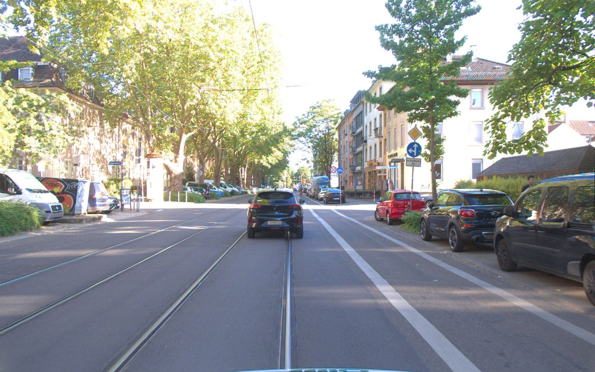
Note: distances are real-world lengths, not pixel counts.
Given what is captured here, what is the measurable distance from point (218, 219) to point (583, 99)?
16.8 meters

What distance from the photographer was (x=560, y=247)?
788 cm

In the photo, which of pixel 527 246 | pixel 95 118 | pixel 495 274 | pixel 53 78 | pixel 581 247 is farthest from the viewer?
pixel 95 118

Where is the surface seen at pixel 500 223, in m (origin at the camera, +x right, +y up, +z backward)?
(4.04, -0.78, -10.18)

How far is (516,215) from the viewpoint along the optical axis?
9.43 meters

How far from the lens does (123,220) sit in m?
25.3

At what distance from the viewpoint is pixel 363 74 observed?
19641 mm

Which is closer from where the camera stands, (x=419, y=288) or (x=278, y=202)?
(x=419, y=288)

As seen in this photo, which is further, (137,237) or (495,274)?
(137,237)

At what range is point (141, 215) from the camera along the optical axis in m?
29.3

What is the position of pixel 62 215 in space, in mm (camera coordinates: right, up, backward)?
(-9590, -1244, -19969)

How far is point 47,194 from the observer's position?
20414mm

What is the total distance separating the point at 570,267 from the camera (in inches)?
302

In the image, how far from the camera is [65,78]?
50271 millimetres

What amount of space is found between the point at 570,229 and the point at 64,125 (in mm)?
50860

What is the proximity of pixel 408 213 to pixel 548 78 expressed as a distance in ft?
23.6

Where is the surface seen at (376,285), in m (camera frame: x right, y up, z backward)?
(1.19, -1.57, -8.03)

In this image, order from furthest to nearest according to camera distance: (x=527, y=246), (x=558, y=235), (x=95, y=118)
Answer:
(x=95, y=118) > (x=527, y=246) > (x=558, y=235)

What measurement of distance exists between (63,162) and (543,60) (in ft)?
151

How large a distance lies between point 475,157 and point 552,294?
35713 mm

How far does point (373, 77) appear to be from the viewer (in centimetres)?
1933

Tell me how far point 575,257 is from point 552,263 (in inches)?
30.0

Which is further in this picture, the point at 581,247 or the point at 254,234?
the point at 254,234
